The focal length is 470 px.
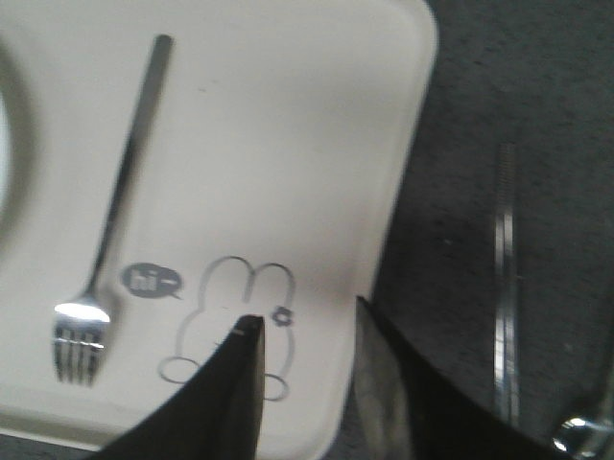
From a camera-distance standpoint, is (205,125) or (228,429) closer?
(228,429)

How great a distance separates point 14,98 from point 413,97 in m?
0.20

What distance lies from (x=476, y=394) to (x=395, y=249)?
0.293 feet

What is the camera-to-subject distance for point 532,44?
0.860 feet

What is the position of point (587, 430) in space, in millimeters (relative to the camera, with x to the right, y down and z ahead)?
(155, 116, 260)

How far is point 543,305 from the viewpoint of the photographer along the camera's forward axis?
0.26 meters

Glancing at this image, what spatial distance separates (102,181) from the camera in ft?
0.80

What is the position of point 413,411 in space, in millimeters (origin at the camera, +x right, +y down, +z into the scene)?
(17, 30, 74)

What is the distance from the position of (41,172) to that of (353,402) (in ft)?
0.66

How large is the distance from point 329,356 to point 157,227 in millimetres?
112

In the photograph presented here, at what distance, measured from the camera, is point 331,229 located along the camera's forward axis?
25.1 centimetres

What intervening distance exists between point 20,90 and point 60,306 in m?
0.11

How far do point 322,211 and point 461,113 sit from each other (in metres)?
0.09

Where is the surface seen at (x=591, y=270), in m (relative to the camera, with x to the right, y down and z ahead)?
(0.158, 0.028, 0.262)

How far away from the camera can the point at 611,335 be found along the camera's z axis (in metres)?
0.26

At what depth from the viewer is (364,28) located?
0.25 metres

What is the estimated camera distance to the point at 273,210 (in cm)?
24.9

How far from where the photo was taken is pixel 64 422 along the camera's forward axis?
24.0cm

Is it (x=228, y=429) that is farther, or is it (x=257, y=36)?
(x=257, y=36)

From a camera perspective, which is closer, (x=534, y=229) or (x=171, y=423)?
(x=171, y=423)

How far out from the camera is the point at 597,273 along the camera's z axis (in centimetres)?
26.2
